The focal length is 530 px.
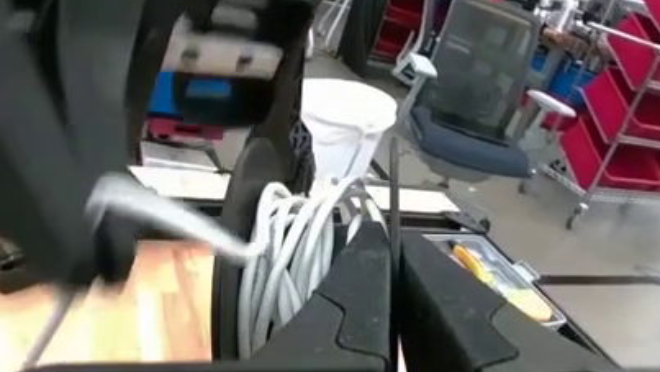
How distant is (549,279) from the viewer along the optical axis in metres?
2.483

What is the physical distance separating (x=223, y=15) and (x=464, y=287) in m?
0.141

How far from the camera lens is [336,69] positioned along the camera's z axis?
15.089 ft

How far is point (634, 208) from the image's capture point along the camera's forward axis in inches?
145.79

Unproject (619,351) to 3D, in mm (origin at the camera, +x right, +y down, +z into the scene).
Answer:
(1170, 666, 2125)

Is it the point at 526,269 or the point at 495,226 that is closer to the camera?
the point at 526,269

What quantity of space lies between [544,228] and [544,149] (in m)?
0.703

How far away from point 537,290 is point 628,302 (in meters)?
2.124

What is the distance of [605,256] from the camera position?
9.405ft

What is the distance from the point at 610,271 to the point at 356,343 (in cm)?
306.5

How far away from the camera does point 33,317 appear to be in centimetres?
50.3

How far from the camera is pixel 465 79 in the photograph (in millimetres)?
2489

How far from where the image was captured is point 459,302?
0.072 meters

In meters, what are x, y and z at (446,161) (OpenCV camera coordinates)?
(0.490, -0.105, 2.210)

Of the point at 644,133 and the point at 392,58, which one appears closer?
the point at 644,133

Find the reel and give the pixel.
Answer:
(279,264)

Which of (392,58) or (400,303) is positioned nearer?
(400,303)

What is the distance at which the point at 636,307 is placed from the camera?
2.479 metres
